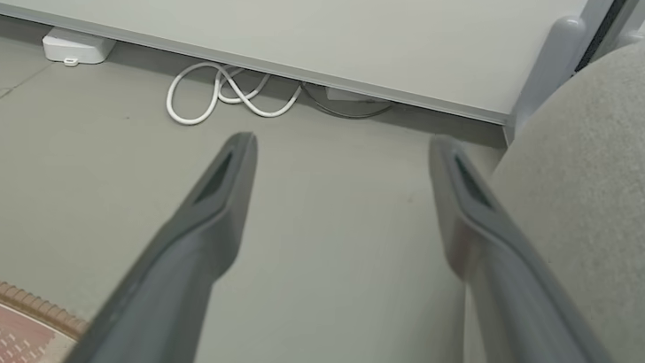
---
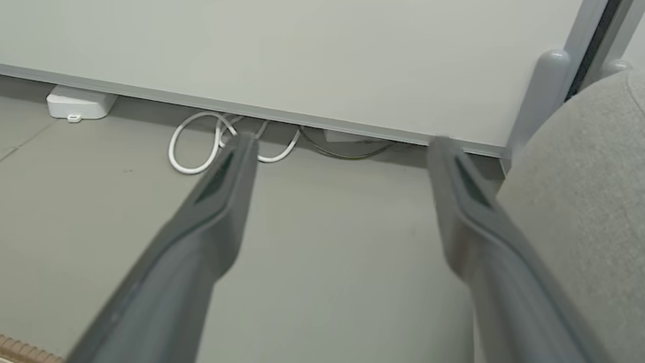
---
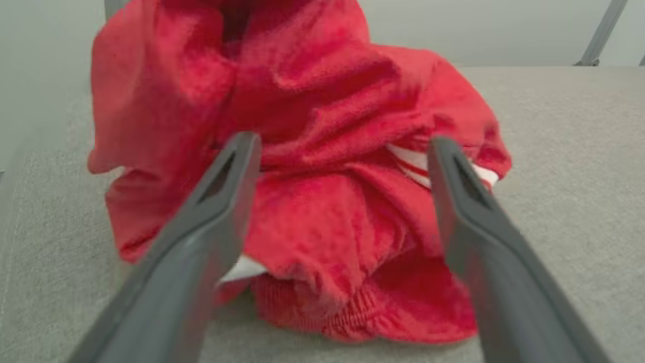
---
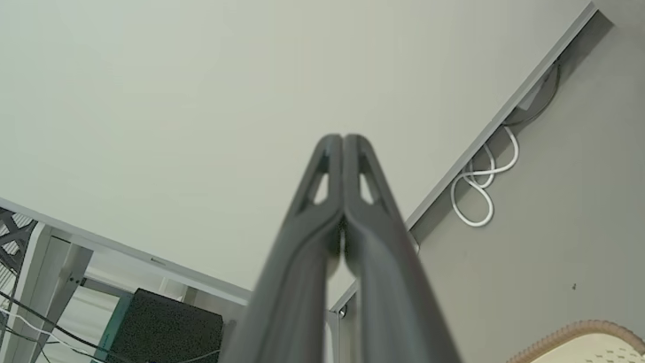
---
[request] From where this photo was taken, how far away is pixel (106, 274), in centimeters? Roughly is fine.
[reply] 247 cm
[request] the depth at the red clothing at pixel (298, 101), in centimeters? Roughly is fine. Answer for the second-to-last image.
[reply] 15 cm
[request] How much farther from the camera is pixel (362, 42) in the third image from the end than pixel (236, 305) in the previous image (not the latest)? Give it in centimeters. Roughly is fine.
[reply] 36 cm
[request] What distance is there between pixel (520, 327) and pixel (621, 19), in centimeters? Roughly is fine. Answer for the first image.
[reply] 59 cm
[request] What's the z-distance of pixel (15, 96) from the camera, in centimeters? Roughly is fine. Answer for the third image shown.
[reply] 58 cm
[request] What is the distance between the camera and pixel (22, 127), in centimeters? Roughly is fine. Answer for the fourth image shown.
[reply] 80 cm
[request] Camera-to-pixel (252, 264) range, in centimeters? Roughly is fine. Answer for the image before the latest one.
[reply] 15 cm
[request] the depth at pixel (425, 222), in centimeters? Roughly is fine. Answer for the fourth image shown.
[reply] 101 cm
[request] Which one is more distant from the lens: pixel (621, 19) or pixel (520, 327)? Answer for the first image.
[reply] pixel (621, 19)
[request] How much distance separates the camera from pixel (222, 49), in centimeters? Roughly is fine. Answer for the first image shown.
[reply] 64 cm
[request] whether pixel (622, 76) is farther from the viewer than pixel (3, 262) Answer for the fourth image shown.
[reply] no
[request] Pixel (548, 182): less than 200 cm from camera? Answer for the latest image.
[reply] yes
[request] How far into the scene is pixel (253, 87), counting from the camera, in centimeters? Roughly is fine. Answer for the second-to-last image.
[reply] 15 cm
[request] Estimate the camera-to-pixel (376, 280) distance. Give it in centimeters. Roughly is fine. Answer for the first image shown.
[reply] 50 cm
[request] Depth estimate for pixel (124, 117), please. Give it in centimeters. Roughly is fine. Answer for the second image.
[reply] 75 cm
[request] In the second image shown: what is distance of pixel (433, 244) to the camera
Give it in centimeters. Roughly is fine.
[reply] 59 cm
